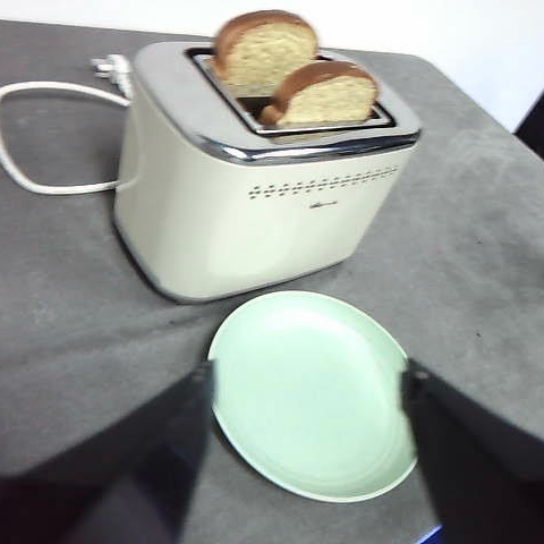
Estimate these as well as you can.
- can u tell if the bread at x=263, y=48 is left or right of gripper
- Left
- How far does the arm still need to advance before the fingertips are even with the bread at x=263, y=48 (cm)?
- Approx. 34.9 cm
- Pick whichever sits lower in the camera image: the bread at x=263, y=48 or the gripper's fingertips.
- The gripper's fingertips
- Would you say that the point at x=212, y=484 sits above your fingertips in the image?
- No
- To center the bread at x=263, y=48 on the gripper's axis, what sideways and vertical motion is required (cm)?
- Left by 3.8 cm and up by 9.6 cm
